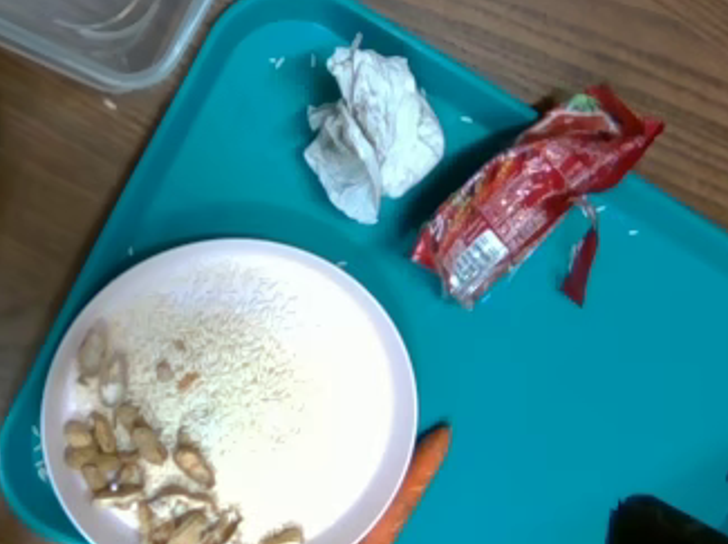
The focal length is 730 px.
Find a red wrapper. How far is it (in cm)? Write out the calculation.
Location: (570, 155)
Endpoints: (481, 297), (615, 96)
Size in pixels = sqrt((615 - 481)^2 + (297 - 96)^2) = 242 px
True size ≈ 11.5 cm
Depth = focal length * true size / size in pixels = 730 * 11.5 / 242 = 34.7 cm
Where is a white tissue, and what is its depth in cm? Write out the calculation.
Location: (377, 148)
Endpoints: (316, 171), (414, 82)
Size in pixels = sqrt((414 - 316)^2 + (171 - 82)^2) = 132 px
True size ≈ 6.0 cm
Depth = focal length * true size / size in pixels = 730 * 6.0 / 132 = 33.2 cm
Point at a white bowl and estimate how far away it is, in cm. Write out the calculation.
Location: (357, 343)
Endpoints: (41, 417), (415, 417)
Size in pixels = 415 - 41 = 374 px
True size ≈ 18.6 cm
Depth = focal length * true size / size in pixels = 730 * 18.6 / 374 = 36.3 cm
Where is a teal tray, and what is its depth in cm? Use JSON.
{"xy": [666, 390], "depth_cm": 40.9}
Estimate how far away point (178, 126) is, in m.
0.34
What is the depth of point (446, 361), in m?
0.39
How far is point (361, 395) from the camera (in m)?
0.38
